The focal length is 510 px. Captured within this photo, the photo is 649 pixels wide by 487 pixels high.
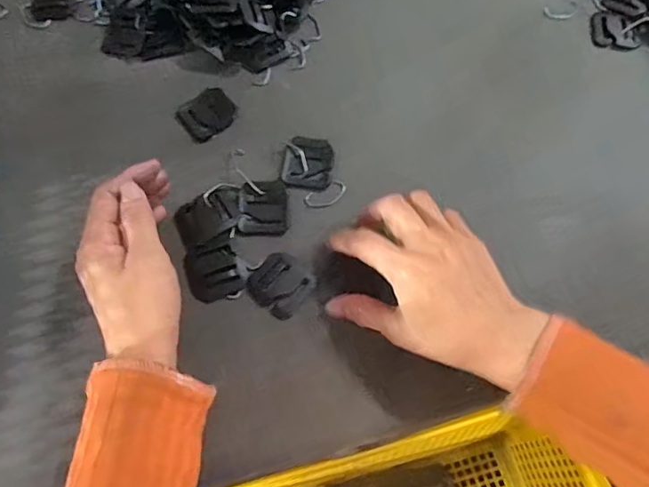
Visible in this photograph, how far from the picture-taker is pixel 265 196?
1.285ft

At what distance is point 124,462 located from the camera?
26.5cm

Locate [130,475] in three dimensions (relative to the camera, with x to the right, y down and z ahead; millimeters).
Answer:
(-100, 120, 263)

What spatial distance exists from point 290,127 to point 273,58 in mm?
66

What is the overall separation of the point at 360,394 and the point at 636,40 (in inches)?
15.58

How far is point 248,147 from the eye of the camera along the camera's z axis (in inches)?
16.32

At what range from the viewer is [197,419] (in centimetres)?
30.8

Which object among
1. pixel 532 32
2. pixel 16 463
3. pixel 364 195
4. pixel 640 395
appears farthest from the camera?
pixel 532 32

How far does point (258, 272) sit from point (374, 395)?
4.64 inches

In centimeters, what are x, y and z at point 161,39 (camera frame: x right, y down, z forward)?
(-14.1, -17.7, 44.3)

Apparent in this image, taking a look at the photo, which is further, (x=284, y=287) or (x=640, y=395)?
(x=284, y=287)

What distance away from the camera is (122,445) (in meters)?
0.270

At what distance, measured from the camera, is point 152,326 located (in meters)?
0.303

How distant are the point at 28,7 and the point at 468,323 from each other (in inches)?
18.59

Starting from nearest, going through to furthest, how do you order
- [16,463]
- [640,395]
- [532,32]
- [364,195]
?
[640,395], [16,463], [364,195], [532,32]

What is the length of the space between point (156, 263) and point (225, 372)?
9.0 cm

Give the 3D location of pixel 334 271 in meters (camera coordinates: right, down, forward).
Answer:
(0.007, 0.021, 0.376)

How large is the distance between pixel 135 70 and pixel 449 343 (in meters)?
0.340

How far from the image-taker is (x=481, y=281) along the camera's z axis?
0.312m

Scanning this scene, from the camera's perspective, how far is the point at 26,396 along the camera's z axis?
0.333 meters

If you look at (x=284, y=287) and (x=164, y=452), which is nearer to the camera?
(x=164, y=452)

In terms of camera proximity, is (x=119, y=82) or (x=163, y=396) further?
(x=119, y=82)

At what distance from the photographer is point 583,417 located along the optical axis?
0.276 m
